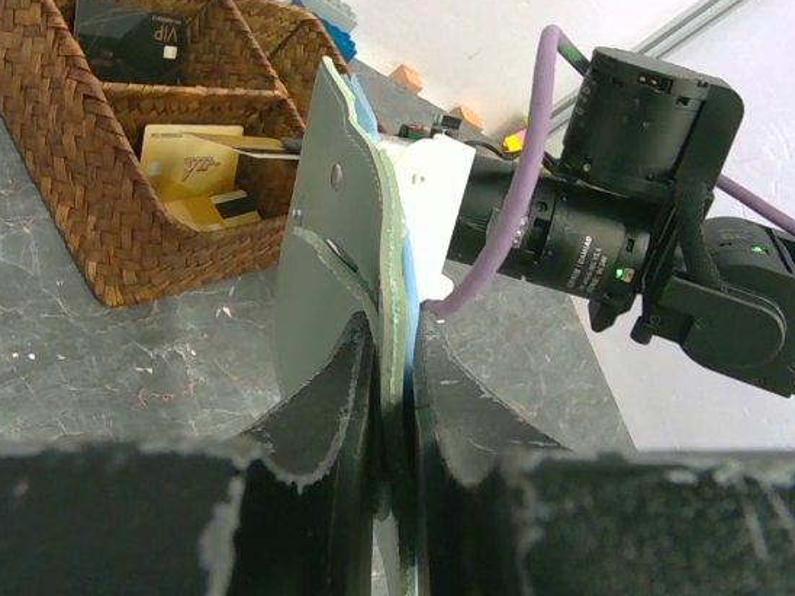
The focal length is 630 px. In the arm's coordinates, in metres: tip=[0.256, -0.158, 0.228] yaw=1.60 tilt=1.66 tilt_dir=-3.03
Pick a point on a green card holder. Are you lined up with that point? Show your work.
Green card holder: at (338, 242)
Spot straight below the gripper: (21, 569)
Gap right in the image ~ -0.013 m, ignoring height (the point only appears right of the landing spot because of the viewpoint)
Gap up in the image ~ 0.026 m
Image right, in the arm's axes = (cos(yaw), sin(yaw)) = (cos(1.60), sin(1.60)) = (-0.029, 1.000)
Image up, in the arm's axes = (-sin(yaw), cos(yaw)) = (-1.000, -0.029)
Move = gap right * image right + gap up * image up = -0.013 * (-0.029, 1.000) + 0.026 * (-1.000, -0.029) = (-0.026, -0.014) m
Goal = tip + move = (0.256, -0.158) + (-0.026, -0.014) = (0.230, -0.172) m
Length of the move = sqrt((-0.026)**2 + (-0.014)**2) = 0.030 m
Lined up (within 0.02 m)? 0.030 >= 0.02, so no
